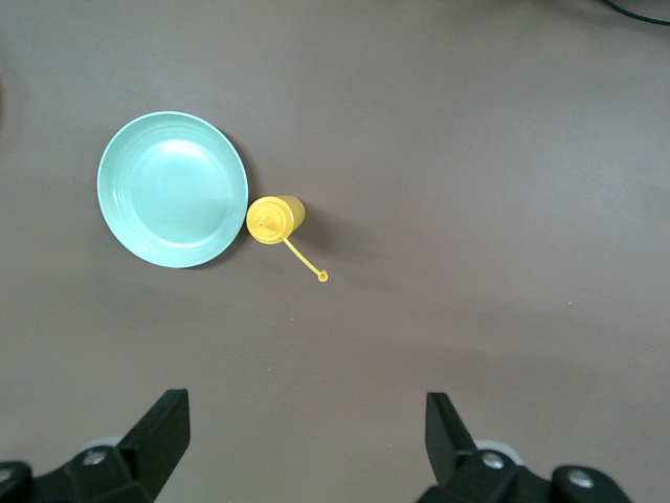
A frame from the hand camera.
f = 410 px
With fingers that open to 10 centimeters, is the mint-green plate @ (x=173, y=189) narrow enough for the gripper to close around it? Answer yes or no. Answer: no
Relative to the mint-green plate @ (x=173, y=189), where is the yellow plastic squeeze bottle @ (x=275, y=215) along the camera's left/right, up/down and forward/back axes? [cm] Answer: 16.0 right / 4.9 down / 14.8 back
